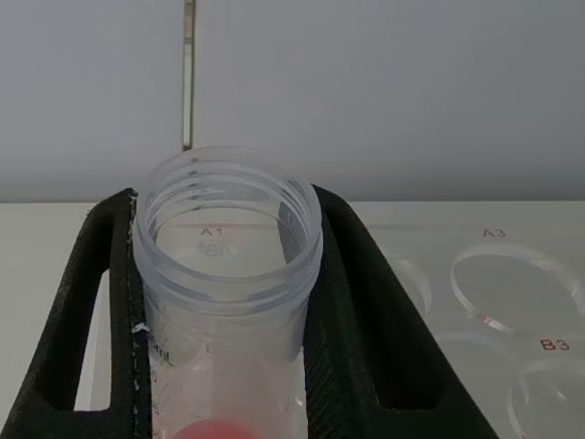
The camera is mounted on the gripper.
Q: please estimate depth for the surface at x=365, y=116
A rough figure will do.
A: 29 centimetres.
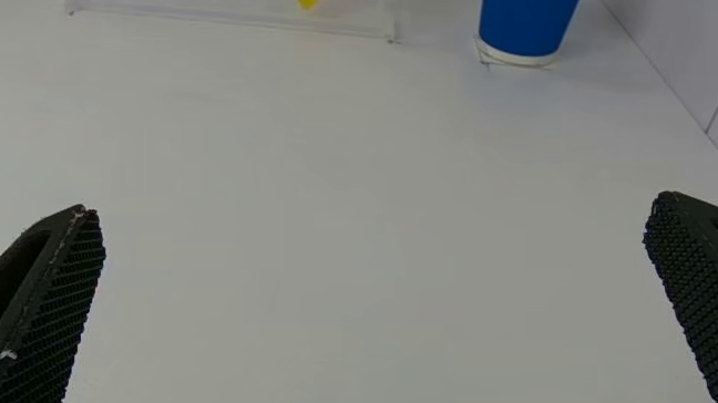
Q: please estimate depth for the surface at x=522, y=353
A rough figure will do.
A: 29 centimetres.
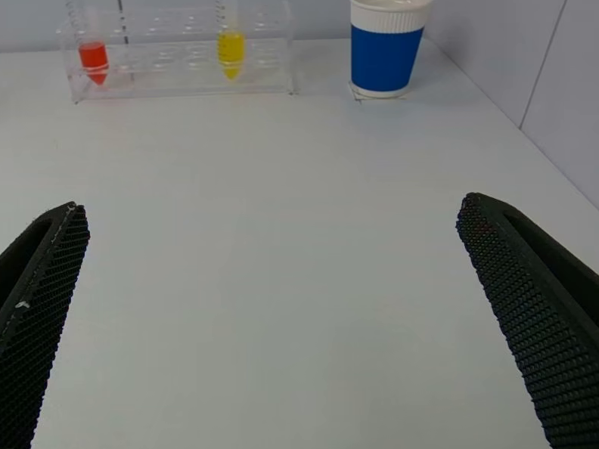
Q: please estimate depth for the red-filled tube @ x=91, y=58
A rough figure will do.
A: 49 centimetres.
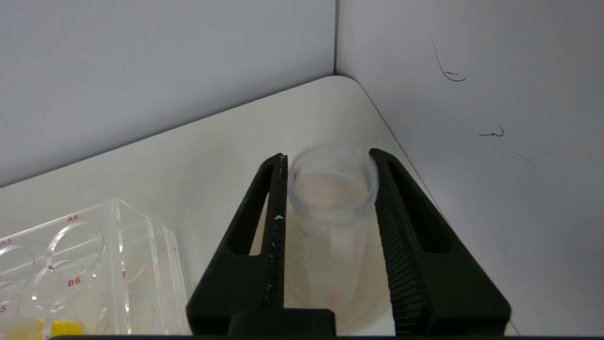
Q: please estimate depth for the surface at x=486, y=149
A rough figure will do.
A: 16 centimetres.
